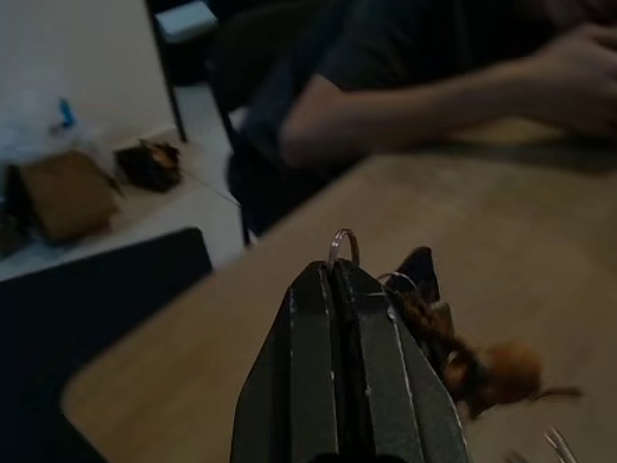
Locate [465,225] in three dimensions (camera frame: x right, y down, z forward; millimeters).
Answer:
(131, -5, 475)

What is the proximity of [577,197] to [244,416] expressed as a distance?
19.02 inches

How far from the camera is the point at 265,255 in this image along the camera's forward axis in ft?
1.522

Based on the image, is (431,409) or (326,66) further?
(326,66)

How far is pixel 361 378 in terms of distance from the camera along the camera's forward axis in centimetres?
7.5

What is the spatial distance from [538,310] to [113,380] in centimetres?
29.1

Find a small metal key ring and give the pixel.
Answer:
(343, 248)

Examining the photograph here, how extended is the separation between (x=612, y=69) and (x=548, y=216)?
13.8 cm

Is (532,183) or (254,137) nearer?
(532,183)

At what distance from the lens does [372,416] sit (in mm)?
70

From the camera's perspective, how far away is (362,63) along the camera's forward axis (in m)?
0.639

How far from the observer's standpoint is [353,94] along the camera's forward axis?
0.626 m

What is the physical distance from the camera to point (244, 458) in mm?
69

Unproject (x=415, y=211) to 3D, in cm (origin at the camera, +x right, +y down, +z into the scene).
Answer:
(9.4, -1.8, 49.9)

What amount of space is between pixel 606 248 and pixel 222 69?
28.66 inches

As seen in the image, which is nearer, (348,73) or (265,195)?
(348,73)

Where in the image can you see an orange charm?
(496,370)

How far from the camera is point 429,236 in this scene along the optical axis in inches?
18.42

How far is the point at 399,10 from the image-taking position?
644mm
